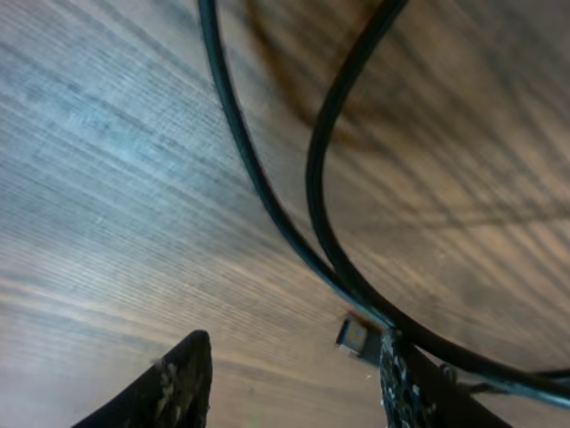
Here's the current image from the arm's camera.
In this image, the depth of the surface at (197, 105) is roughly 0.107 meters.
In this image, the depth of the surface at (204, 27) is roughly 0.092 meters.
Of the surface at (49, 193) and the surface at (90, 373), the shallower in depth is the surface at (49, 193).
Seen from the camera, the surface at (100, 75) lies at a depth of 0.103 meters.
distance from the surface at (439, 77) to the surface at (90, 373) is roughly 0.220 meters
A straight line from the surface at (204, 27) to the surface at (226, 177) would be 0.045 meters long.
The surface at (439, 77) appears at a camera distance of 0.101 meters.
